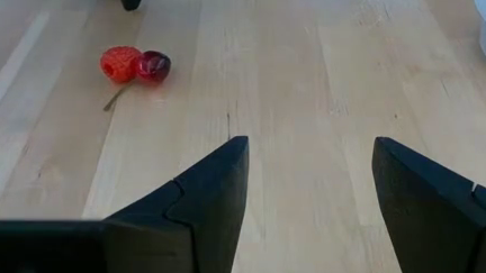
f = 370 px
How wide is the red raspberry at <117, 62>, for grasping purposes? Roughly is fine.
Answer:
23 millimetres
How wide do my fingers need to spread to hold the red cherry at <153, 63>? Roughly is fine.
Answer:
21 millimetres
